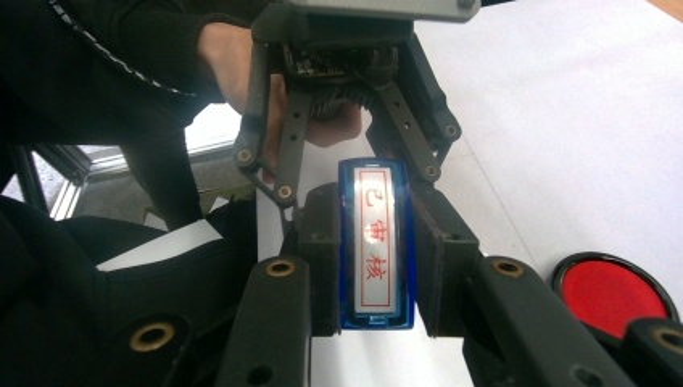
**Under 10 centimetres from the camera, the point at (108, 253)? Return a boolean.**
false

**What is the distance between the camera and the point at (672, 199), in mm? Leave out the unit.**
268

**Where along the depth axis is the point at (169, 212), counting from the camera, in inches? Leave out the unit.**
19.9

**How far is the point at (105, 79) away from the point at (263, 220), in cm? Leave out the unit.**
15.8

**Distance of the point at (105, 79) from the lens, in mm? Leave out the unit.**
258

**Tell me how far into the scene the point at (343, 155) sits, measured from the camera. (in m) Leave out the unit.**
0.333

